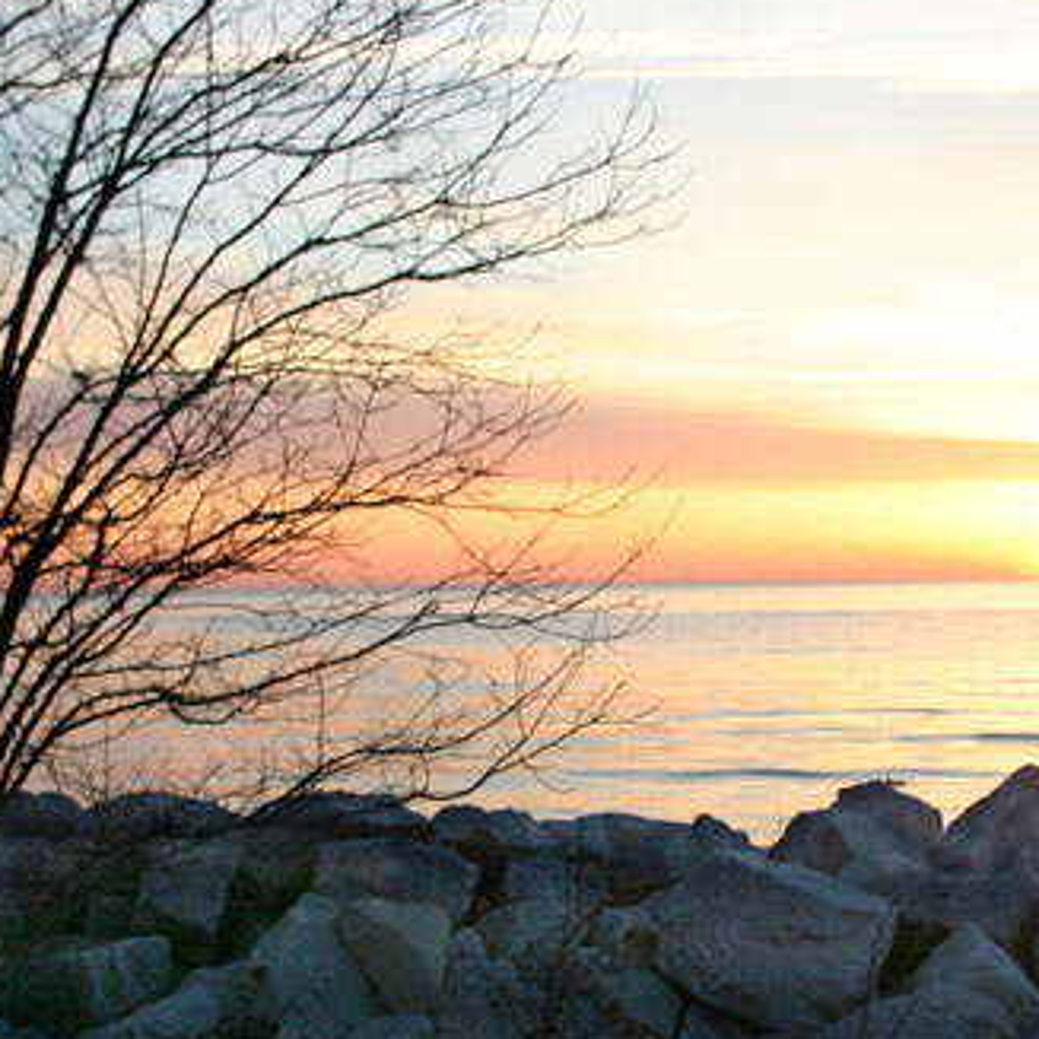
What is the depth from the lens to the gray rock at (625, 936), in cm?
764.1
